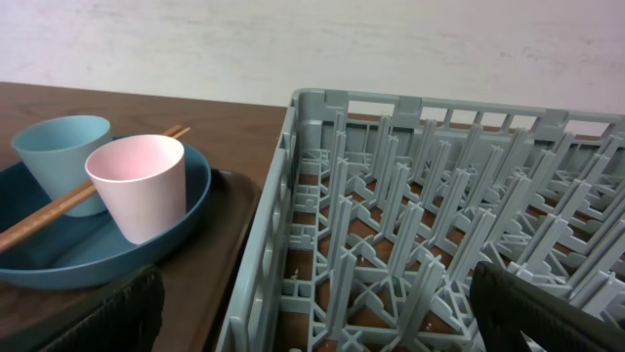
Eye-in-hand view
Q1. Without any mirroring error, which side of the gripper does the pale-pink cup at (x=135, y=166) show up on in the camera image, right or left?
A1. Left

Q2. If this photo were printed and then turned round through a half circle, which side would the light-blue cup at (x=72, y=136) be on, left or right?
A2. Right

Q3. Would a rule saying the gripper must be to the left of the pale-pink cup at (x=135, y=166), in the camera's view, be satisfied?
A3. No

